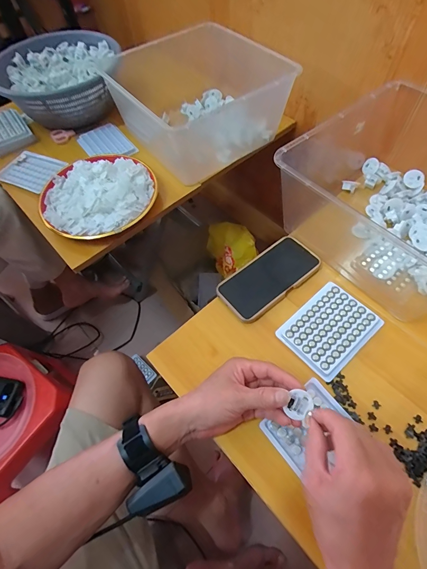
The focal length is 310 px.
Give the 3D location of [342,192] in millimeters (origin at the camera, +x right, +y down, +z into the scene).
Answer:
(238, -170, 573)

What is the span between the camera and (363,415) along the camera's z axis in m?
0.39

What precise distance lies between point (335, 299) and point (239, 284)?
145 millimetres

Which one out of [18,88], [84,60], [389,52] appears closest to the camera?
[389,52]

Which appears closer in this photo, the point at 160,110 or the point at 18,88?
the point at 18,88

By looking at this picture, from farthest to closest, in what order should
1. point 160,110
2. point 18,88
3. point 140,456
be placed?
point 160,110 > point 18,88 > point 140,456

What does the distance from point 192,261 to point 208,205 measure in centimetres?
28.4

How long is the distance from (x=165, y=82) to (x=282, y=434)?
719 millimetres

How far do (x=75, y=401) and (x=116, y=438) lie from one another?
0.701 ft

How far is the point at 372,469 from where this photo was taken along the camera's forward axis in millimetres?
243

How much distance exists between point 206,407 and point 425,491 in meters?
0.26

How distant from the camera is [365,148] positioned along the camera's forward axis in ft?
1.88

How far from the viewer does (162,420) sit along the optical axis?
0.35 meters

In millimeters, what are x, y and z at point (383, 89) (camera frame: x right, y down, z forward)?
(269, -307, 490)

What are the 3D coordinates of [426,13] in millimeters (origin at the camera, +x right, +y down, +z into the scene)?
(287, -366, 419)

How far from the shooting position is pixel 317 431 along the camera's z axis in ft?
0.97

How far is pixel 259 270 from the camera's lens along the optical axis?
500 mm

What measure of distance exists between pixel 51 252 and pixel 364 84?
0.69m

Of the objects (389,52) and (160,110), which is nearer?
(389,52)

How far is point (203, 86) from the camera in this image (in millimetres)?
703

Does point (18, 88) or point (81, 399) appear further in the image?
point (18, 88)

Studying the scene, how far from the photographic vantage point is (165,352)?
0.44 metres

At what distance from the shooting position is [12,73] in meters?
0.56
